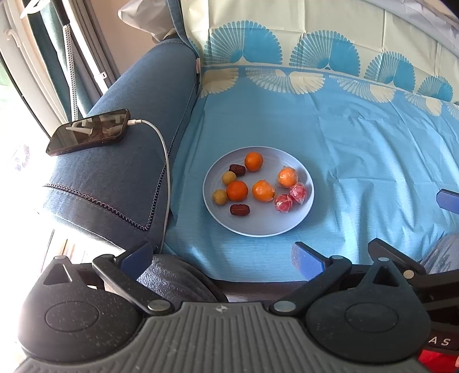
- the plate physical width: 0.201 metres
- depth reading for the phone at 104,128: 0.301 metres
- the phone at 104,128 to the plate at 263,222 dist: 0.311 metres
